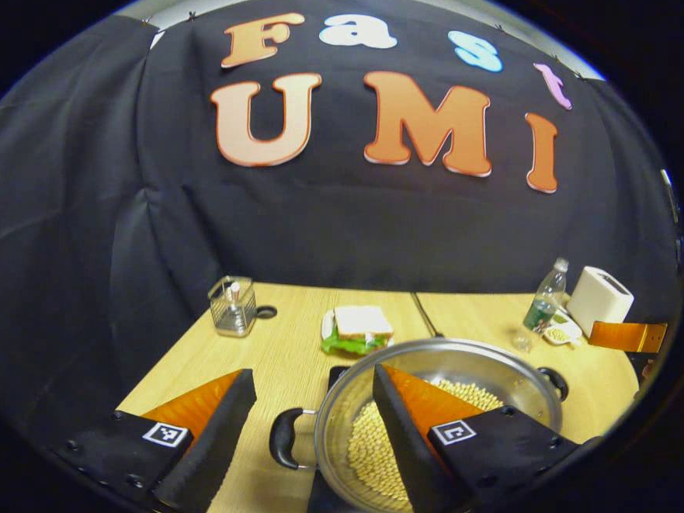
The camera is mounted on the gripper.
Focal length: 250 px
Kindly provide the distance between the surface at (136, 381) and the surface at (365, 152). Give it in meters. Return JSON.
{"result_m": 1.008}

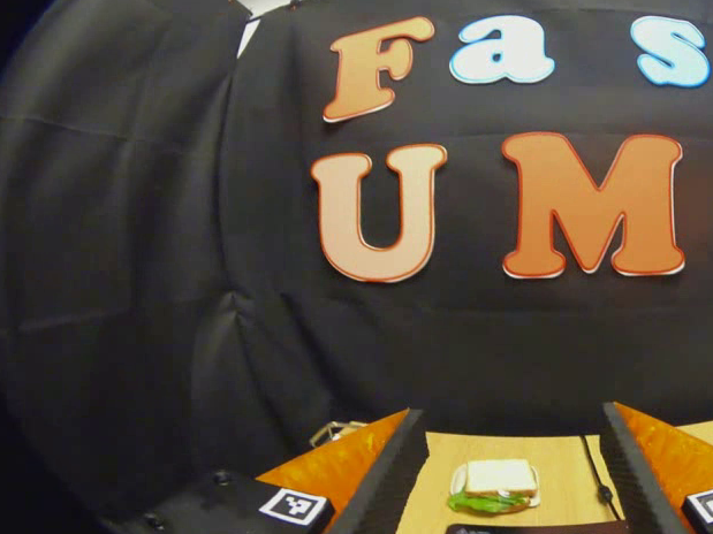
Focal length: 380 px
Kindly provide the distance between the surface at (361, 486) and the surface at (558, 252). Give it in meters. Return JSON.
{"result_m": 0.605}

